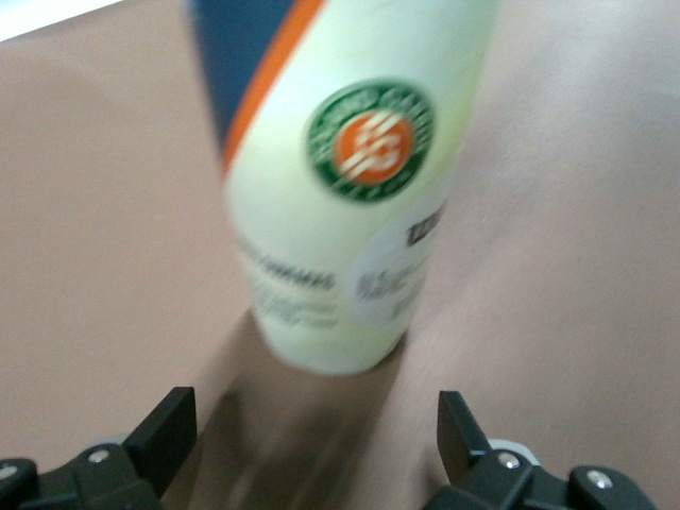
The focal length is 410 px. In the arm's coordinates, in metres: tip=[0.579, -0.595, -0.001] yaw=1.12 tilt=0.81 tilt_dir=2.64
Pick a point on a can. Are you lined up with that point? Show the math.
Can: at (340, 181)
Spot straight below the gripper: (317, 415)
Offset right in the image ≈ 0.007 m
Offset up in the image ≈ 0.013 m
Image right, in the arm's axes = (cos(yaw), sin(yaw)) = (cos(1.12), sin(1.12)) = (0.436, 0.900)
Image up, in the arm's axes = (-sin(yaw), cos(yaw)) = (-0.900, 0.436)
Move = offset right × image right + offset up × image up = 0.007 × (0.436, 0.900) + 0.013 × (-0.900, 0.436) = (-0.009, 0.012) m
Target = tip + move = (0.579, -0.595) + (-0.009, 0.012) = (0.570, -0.583) m
Length of the move = √((-0.009)² + 0.012²) = 0.015 m
Lined up (within 0.02 m)? 0.015 < 0.02, so yes
